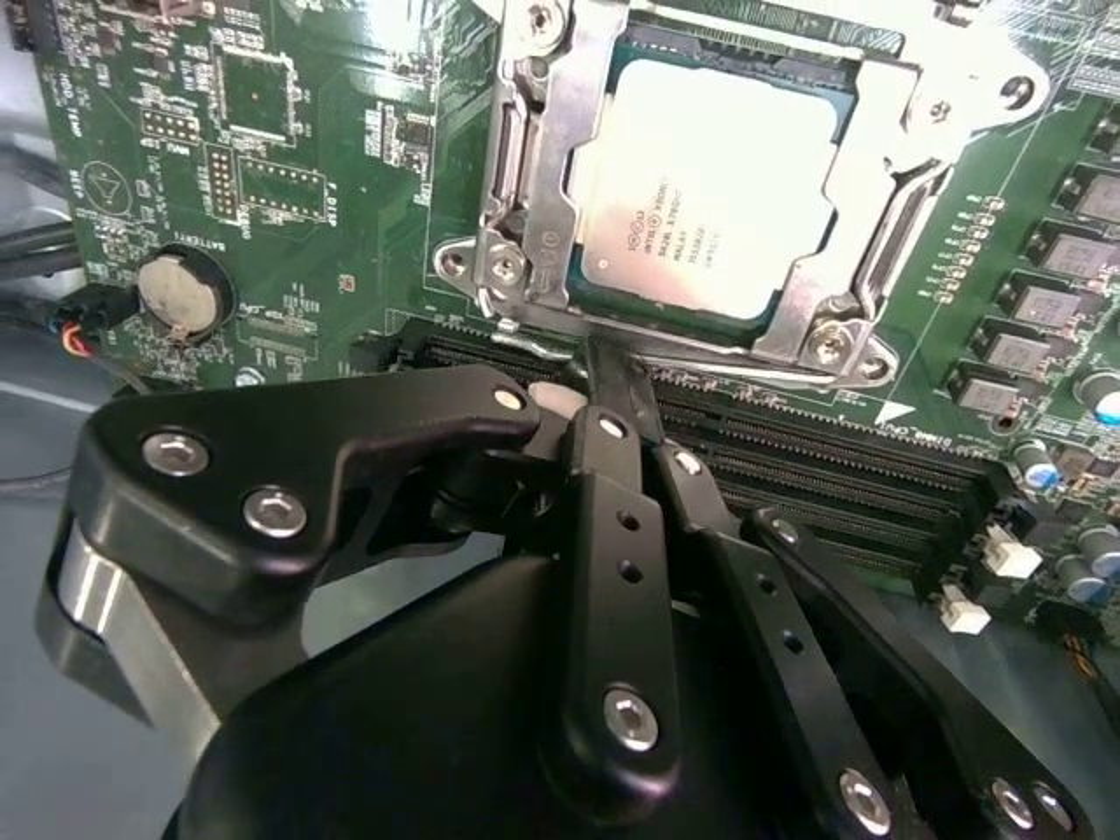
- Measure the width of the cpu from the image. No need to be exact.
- approx. 2 inches
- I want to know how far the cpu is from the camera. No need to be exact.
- approx. 5 inches
